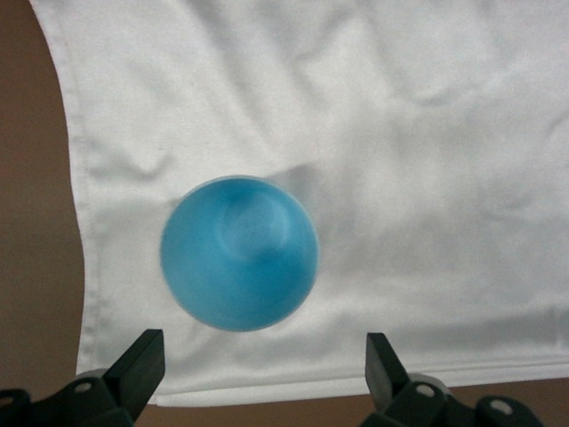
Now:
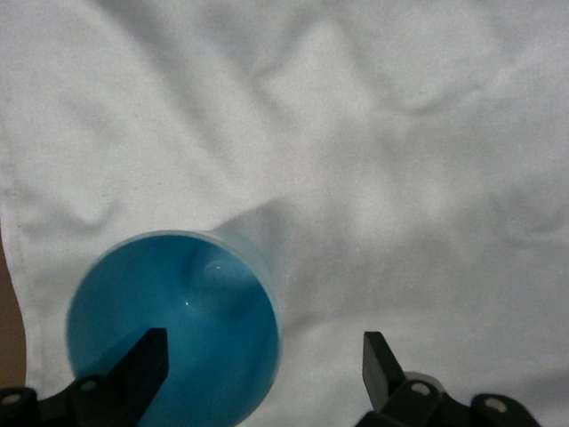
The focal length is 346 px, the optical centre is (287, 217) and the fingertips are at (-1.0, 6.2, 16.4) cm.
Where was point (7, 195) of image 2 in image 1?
[76, 141]
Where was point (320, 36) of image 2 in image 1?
[352, 30]
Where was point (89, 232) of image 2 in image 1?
[145, 179]
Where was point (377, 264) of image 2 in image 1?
[379, 224]
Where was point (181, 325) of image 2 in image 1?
[220, 262]
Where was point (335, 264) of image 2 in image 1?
[346, 221]
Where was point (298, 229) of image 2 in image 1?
[319, 190]
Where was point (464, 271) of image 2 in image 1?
[448, 235]
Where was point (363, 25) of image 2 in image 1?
[388, 25]
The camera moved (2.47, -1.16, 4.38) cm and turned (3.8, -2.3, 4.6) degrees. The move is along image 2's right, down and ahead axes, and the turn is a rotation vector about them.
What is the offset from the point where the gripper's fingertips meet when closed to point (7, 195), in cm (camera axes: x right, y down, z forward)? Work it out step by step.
Match in image 1: (76, 141)
Lens distortion: small
Corrected for the turn = (76, 141) rotated by (-3.8, 2.3, -4.6) degrees = (92, 182)
Shift in x = 92 - 7 = 85 px
Pixels from centre = 92 - 287 = -195 px
Depth = (focal length * move right - pixels from centre * move ahead) / shift = (346 * 2.47 - (-195) * 4.38) / 85 = (854.62 - (-854.1)) / 85 = 1708.72 / 85 = 20.1 cm
Right of the camera: about -16.5 cm
Down from the camera: about -1.3 cm
Offset = (right, down, depth) - fingertips = (-16.5, -1.3, 20.1) - (-1.0, 6.2, 16.4) = (-15.5, -7.5, 3.7) cm
Is that point where the fingertips would close? no
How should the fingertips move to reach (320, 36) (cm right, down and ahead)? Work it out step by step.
Match in image 1: (352, 30)
Lens distortion: small
Corrected for the turn = (352, 30) rotated by (-3.8, 2.3, -4.6) degrees = (350, 52)
Shift in x = 350 - 320 = 30 px
Pixels from centre = 350 - 287 = 63 px
Depth = (focal length * move right - pixels from centre * move ahead) / shift = (346 * 2.47 - 63 * 4.38) / 30 = (854.62 - 275.94) / 30 = 578.68 / 30 = 19.3 cm
Right of the camera = (x - centre x) * depth / focal length = (320 - 287) * 19.3 / 346 = 1.8 cm
Down from the camera = (y - centre y) * depth / focal length = (36 - 217) * 19.3 / 346 = -10.1 cm
Offset = (right, down, depth) - fingertips = (1.8, -10.1, 19.3) - (-1.0, 6.2, 16.4) = (2.8, -16.3, 2.9) cm
Is that point where the fingertips would close? no
